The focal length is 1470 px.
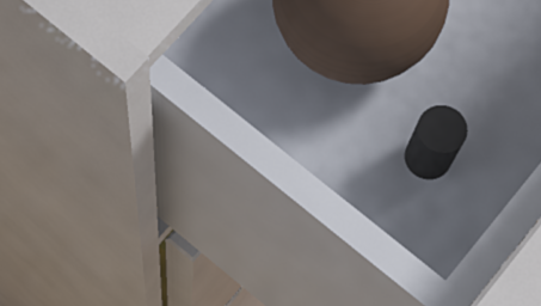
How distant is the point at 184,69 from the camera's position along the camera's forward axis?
1.615 ft

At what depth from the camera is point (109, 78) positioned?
0.331m

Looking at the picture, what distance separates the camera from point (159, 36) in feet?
1.079

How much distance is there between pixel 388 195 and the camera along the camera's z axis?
19.00 inches

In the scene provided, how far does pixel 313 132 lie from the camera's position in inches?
19.21

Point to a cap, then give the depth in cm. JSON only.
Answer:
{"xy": [435, 141], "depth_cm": 45.9}

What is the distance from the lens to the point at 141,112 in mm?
353

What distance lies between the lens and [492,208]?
48.3cm
